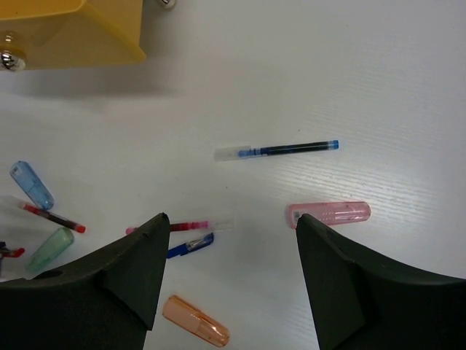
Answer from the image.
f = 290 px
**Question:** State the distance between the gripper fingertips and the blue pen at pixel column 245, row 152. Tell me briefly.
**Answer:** The blue pen at pixel column 245, row 152 lies roughly 198 mm from the fingertips.

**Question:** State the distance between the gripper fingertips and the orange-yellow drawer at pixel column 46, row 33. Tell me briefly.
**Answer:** The orange-yellow drawer at pixel column 46, row 33 lies roughly 215 mm from the fingertips.

